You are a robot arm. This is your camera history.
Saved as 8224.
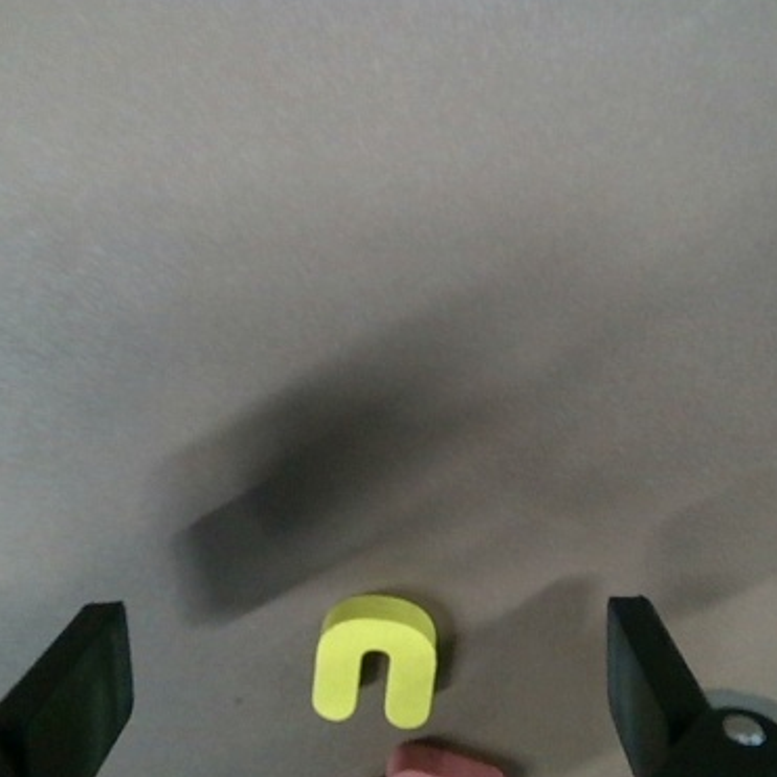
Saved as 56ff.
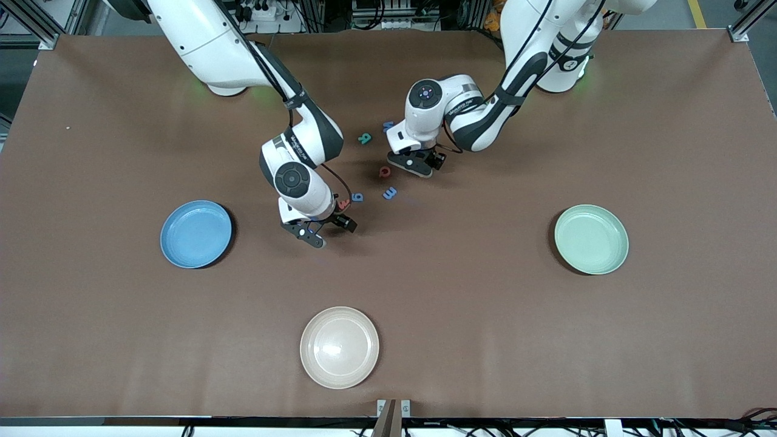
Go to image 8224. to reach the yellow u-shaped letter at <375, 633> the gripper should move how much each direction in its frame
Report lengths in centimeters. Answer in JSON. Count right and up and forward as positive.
{"right_cm": 0.2, "up_cm": 0.0, "forward_cm": -0.9}
